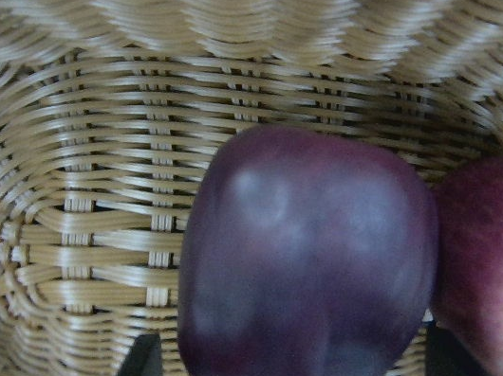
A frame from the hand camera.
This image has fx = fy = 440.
**Question:** What translation, in centimeters, carries the fingertip point onto the apple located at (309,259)? Express it along the camera axes: x right, y down, z forward.
**Answer:** [0.2, -3.8, -4.4]

